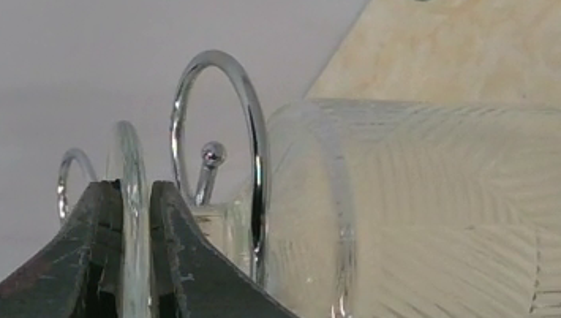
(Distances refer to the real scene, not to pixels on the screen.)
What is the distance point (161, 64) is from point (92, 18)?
8.7cm

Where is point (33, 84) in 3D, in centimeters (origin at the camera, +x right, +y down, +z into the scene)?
(-20.4, -6.1, 54.0)

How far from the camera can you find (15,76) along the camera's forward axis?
1.722ft

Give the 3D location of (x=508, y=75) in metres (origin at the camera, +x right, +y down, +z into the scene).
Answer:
(0.153, -0.059, 0.502)

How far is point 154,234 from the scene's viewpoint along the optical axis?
0.371ft

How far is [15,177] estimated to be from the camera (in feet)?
2.034

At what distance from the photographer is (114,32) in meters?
0.531

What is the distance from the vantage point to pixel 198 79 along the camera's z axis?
2.024 feet

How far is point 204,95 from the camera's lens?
2.086ft

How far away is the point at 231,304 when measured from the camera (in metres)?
0.083

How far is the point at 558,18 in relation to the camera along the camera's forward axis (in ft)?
1.550

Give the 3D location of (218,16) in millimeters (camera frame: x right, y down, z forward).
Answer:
(-52, -118, 561)

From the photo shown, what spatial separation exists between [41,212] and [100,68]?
203mm

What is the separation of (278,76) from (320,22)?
2.65 inches

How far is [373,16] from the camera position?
1.992 feet
